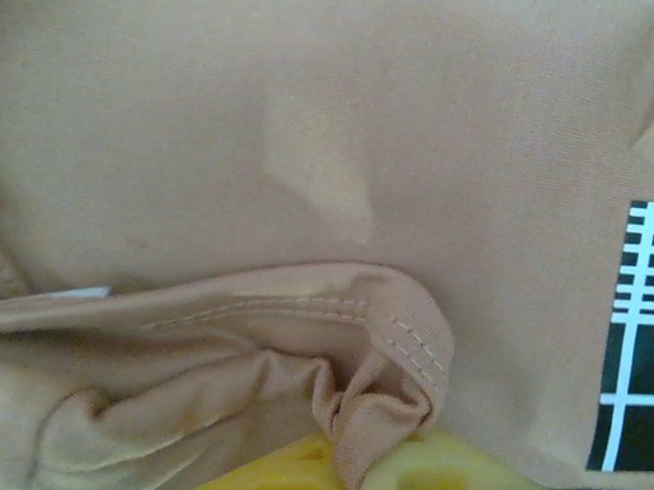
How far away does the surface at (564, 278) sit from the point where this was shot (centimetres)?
Estimated at 8.9 centimetres.
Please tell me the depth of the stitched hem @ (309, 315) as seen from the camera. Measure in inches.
3.4 inches.
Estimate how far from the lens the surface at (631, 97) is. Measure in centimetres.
8.4 centimetres, roughly.
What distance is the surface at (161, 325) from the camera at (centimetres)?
Roughly 8.7 centimetres from the viewpoint.
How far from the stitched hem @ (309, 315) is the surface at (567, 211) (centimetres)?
Looks like 4.9 centimetres.
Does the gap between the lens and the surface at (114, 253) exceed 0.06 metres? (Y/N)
Y.
